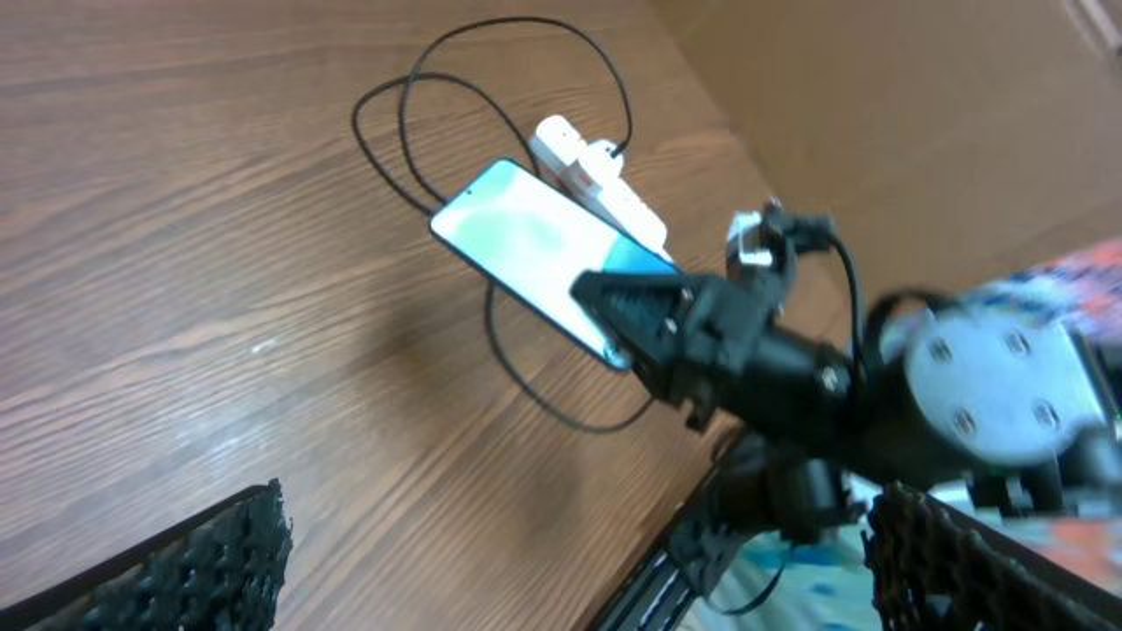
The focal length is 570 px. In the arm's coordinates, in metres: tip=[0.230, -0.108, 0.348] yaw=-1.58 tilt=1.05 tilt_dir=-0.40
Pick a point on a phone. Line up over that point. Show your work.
Phone: pixel (509, 225)
Where the gripper would land: (246, 582)
Error right in the image ≈ 0.078 m
Error up in the image ≈ 0.200 m
Image right, in the arm's axes = (cos(yaw), sin(yaw)) = (cos(-1.58), sin(-1.58)) = (-0.009, -1.000)
Image up, in the arm's axes = (-sin(yaw), cos(yaw)) = (1.000, -0.009)
Move = error right × image right + error up × image up = 0.078 × (-0.009, -1.000) + 0.200 × (1.000, -0.009) = (0.199, -0.080) m
New position = tip + move = (0.230, -0.108) + (0.199, -0.080) = (0.429, -0.188) m
Distance to move = √(0.199² + (-0.080)²) = 0.214 m
Lined up before the move (within 0.02 m)? 0.214 ≥ 0.02, so no
